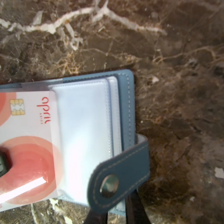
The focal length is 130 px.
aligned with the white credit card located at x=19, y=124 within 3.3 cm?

Nope

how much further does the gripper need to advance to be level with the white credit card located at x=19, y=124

Around 2.1 cm

